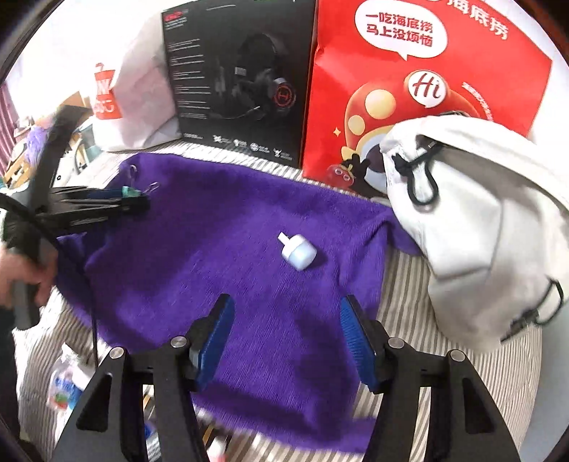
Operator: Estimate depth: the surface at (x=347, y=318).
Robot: Looks like 0.10 m.
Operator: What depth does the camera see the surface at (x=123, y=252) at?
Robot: It's about 0.20 m away.
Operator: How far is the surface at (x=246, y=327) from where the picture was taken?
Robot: I'd estimate 0.16 m.
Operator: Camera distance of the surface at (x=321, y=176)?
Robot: Looks like 0.25 m.
